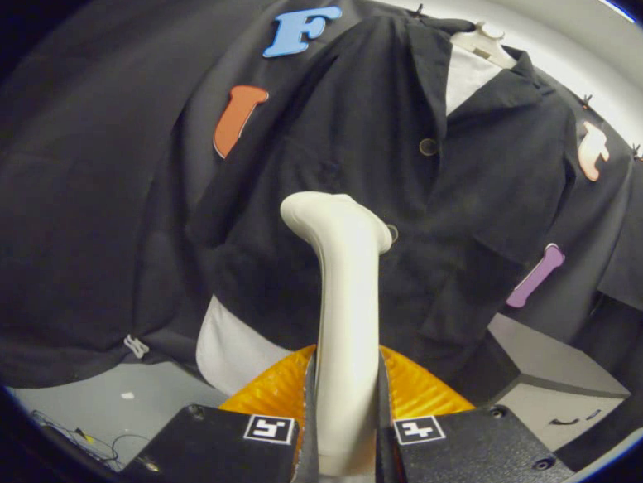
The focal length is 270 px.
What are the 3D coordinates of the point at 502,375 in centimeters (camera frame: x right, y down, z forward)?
(21.9, 19.6, 23.3)

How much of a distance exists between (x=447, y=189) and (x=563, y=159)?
23.0 centimetres

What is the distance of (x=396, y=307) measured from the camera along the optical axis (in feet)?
0.889

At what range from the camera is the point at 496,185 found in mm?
254

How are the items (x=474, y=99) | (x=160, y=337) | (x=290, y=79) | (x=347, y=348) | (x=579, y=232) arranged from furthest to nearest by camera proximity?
(x=160, y=337), (x=579, y=232), (x=290, y=79), (x=474, y=99), (x=347, y=348)

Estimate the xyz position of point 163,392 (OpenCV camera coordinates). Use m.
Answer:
(-0.778, 0.801, 0.875)

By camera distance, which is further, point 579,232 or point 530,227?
point 579,232

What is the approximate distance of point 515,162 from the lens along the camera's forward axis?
0.250m

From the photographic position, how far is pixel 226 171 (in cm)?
30.9

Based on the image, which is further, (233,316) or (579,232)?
(579,232)

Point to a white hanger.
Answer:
(486,43)

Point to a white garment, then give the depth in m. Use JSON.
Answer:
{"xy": [468, 76], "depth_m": 0.258}

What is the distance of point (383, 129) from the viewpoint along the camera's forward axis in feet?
0.858

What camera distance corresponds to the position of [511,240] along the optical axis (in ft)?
0.839

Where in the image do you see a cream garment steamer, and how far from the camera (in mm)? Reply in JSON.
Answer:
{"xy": [344, 311], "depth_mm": 122}

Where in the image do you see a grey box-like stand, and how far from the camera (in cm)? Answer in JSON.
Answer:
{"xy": [551, 377], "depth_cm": 18.4}

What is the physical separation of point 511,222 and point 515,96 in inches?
8.35

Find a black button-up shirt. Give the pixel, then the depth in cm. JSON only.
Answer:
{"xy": [394, 154], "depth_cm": 26.0}

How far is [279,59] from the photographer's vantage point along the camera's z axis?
2.287ft

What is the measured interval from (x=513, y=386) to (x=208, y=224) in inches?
17.42

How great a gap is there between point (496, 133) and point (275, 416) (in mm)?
364

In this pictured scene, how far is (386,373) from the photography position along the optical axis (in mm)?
101
